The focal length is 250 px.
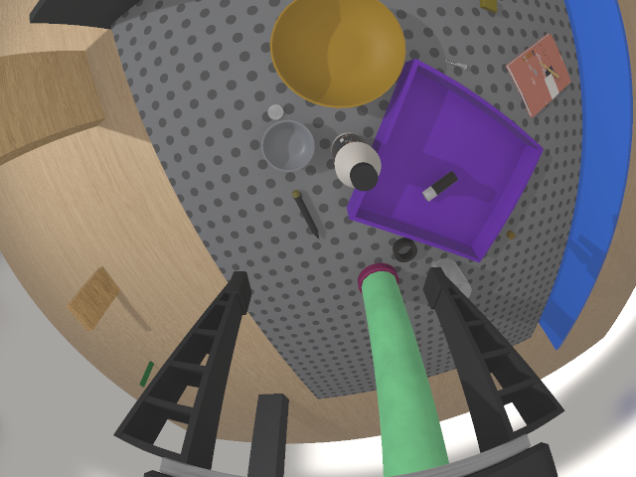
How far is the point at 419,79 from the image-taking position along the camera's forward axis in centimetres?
33.0

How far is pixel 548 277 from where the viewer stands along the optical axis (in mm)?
563

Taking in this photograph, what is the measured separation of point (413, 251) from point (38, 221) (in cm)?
266.1

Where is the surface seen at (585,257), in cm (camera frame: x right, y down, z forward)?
(83.9, 6.1, 47.3)

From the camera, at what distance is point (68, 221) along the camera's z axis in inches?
47.36

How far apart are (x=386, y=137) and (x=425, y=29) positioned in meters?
0.211

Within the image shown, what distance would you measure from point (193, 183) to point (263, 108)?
0.192 m

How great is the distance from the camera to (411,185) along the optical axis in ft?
1.405

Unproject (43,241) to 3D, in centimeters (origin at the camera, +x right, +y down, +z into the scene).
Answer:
(-245.5, 3.1, 130.3)

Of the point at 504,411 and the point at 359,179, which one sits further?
the point at 359,179

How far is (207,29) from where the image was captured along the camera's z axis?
0.285 metres

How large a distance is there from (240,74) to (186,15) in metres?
0.162

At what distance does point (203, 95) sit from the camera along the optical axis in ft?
1.139

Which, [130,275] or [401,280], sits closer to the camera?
[401,280]

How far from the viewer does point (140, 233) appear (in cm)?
125.5

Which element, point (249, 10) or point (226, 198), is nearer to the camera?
point (249, 10)

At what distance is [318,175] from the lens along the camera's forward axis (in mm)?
425
